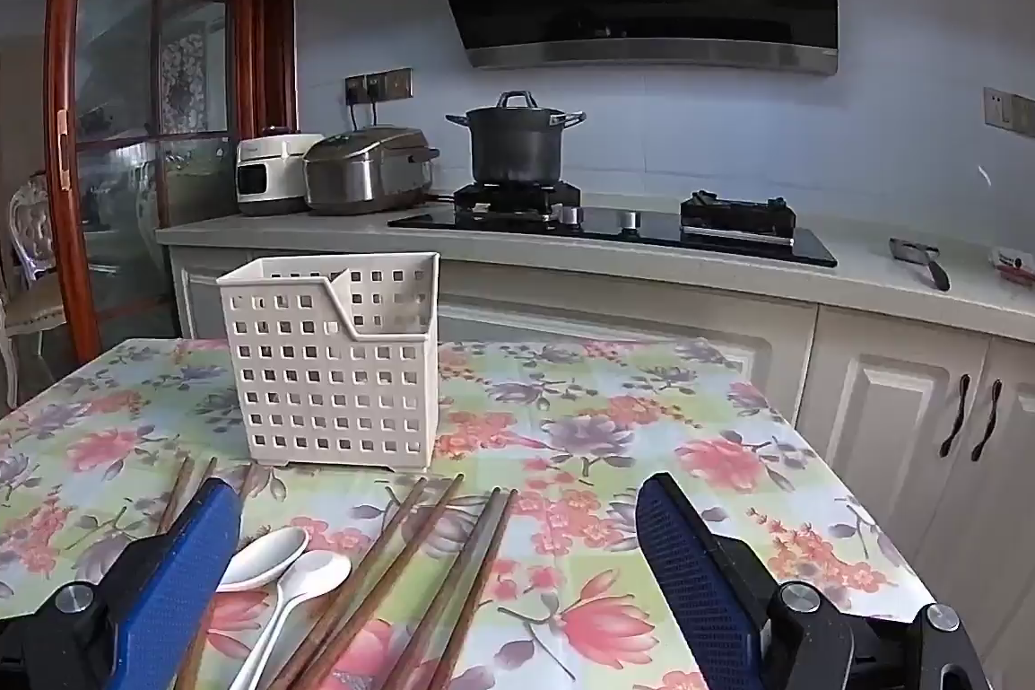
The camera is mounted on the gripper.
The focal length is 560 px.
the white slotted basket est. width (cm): 14.6
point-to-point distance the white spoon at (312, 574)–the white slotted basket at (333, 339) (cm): 15.9
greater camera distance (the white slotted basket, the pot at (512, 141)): pot
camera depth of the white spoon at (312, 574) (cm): 27.1
